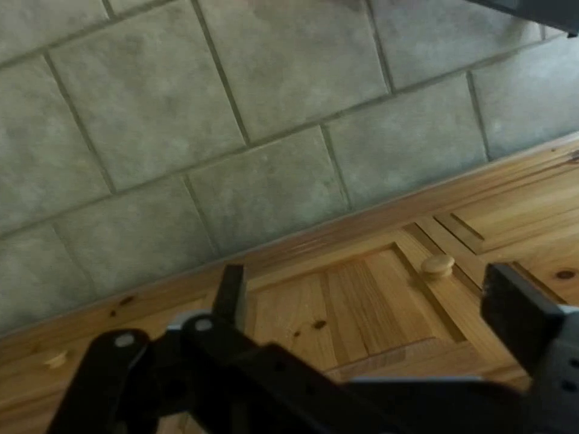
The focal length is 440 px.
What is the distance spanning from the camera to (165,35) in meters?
0.815

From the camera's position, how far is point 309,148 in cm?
87.8

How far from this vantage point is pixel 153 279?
95.9cm

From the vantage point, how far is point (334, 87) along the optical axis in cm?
84.4

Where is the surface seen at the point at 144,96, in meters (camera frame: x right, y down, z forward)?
(-0.278, -0.231, 0.847)

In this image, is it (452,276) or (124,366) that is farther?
(452,276)

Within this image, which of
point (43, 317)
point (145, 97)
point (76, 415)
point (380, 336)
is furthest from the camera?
point (43, 317)

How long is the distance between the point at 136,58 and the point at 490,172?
2.271 ft

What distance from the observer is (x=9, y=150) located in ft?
2.877

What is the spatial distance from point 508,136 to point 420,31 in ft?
0.885

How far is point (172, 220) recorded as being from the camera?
0.920 m

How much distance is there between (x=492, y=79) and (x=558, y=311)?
829 mm

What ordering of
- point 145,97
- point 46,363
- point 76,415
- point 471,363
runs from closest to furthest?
point 76,415, point 471,363, point 46,363, point 145,97

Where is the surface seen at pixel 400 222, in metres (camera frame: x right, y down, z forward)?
(0.191, 0.009, 0.765)

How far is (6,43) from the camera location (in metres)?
0.819

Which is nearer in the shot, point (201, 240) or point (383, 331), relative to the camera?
point (383, 331)

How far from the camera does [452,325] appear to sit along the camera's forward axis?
481mm

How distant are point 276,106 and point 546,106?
0.518 metres

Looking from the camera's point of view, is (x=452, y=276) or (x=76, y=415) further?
(x=452, y=276)

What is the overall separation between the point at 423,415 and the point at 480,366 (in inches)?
14.72

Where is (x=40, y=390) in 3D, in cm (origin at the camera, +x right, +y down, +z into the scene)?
(-37.5, 26.2, 66.0)

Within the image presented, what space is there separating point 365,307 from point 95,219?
0.620 m

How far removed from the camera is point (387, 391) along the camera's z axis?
94mm
